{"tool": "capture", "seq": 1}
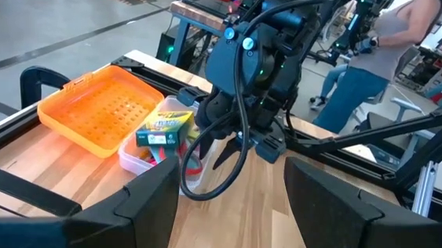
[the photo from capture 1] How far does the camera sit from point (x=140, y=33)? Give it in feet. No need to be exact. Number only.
11
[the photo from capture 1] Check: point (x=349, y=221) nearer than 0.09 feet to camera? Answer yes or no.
no
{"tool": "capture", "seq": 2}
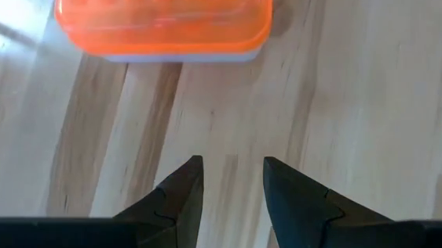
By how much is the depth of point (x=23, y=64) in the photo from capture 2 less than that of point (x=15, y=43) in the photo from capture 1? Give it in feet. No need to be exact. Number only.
6
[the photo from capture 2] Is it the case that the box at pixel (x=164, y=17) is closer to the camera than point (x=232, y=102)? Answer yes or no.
yes
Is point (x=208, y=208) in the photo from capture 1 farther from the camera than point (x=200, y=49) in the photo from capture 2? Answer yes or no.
yes
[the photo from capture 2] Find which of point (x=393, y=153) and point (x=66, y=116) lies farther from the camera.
point (x=66, y=116)
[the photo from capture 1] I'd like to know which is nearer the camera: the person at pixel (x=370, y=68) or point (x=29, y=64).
person at pixel (x=370, y=68)
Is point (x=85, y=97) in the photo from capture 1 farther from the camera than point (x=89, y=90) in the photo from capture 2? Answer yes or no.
yes
